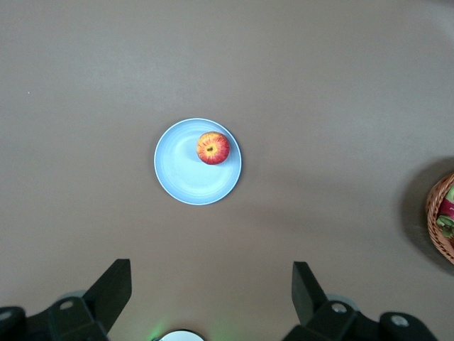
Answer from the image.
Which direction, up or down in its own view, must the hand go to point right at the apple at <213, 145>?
Up.

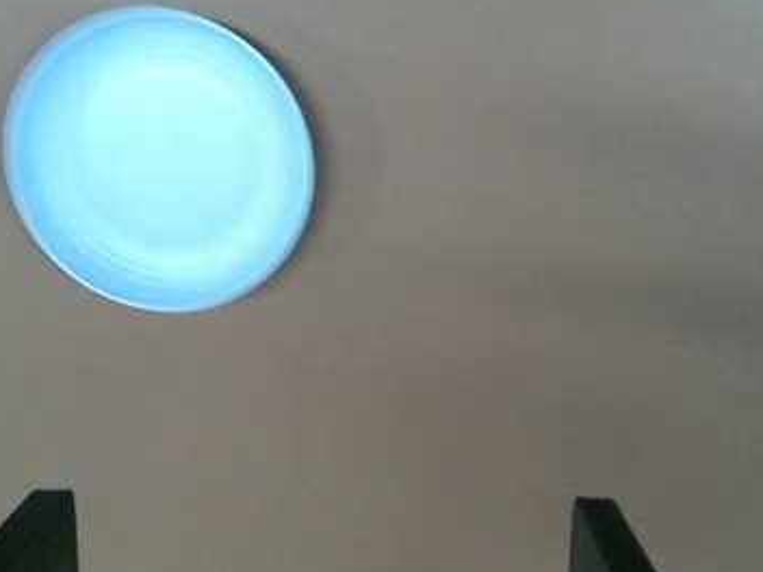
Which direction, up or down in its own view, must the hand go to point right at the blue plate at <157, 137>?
Up.

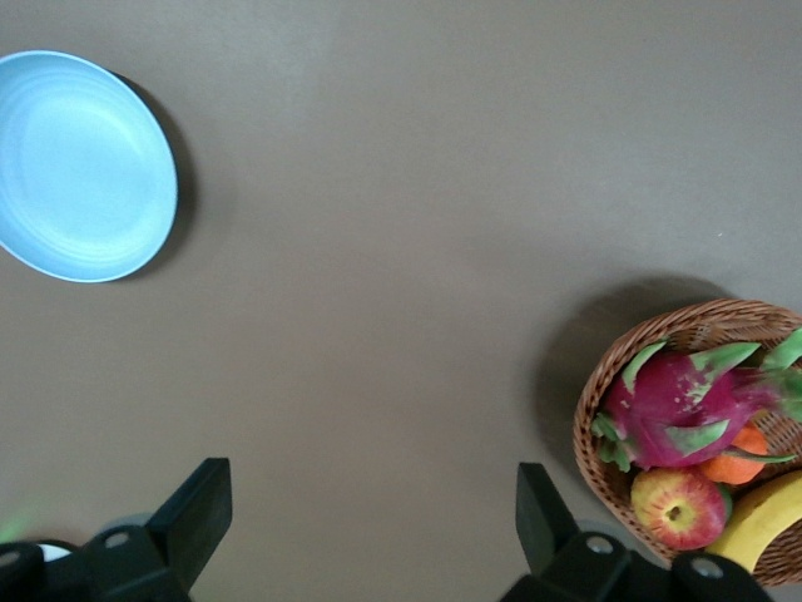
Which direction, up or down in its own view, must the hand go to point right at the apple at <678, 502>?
Down.

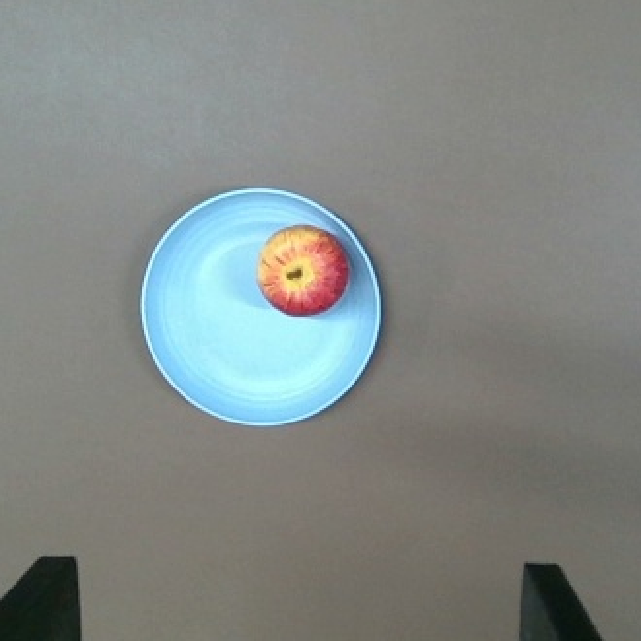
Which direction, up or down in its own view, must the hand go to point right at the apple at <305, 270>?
Up.

